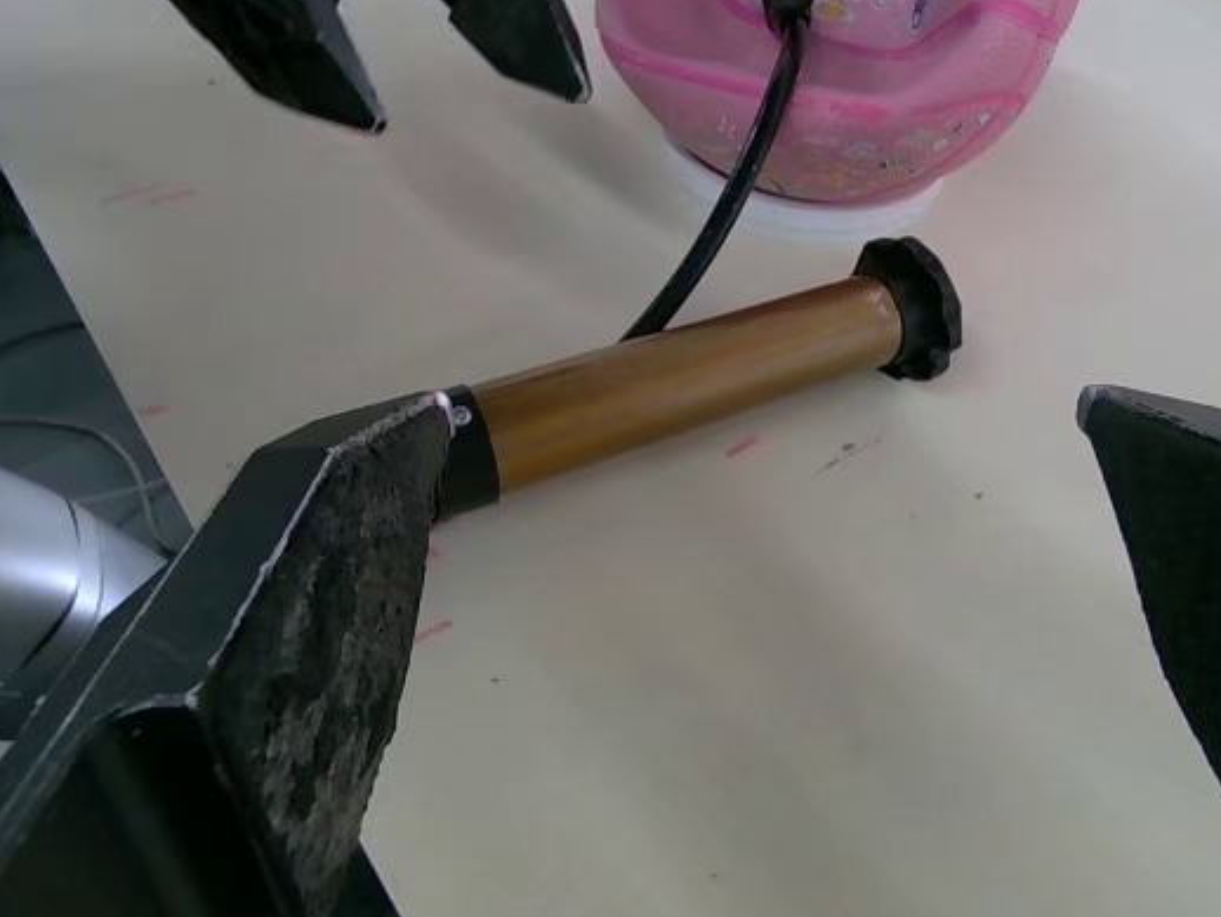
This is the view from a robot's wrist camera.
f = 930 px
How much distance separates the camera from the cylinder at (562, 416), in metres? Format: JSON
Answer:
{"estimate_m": 0.229}
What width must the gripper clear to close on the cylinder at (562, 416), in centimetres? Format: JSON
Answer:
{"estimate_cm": 2.5}
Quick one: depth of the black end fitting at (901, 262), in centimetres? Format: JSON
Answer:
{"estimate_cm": 27.7}
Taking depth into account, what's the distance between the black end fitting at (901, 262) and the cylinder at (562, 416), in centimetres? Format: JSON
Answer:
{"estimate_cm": 11.5}
